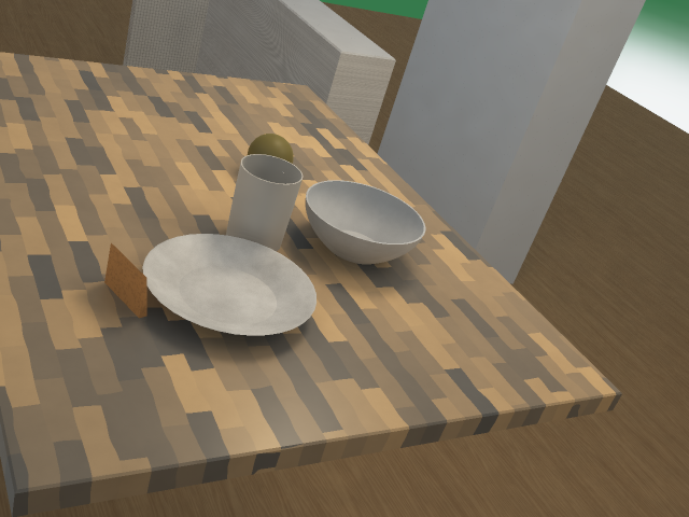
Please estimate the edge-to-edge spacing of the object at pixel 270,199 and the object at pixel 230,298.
approximately 1 cm
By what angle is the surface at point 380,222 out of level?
approximately 48 deg
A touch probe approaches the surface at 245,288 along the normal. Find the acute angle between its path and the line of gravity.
approximately 0 deg
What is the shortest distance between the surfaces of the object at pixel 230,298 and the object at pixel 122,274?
approximately 1 cm
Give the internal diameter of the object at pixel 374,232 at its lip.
approximately 16 cm
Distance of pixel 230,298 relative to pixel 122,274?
approximately 12 cm
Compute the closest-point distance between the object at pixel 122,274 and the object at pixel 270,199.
approximately 18 cm
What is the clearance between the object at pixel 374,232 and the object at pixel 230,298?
approximately 7 cm
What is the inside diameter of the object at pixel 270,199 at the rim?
approximately 7 cm
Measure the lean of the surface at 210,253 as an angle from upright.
approximately 64 deg
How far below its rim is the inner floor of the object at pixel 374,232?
approximately 5 cm
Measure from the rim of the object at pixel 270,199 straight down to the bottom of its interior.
approximately 10 cm
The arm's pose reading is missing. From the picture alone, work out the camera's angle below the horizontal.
approximately 29 deg
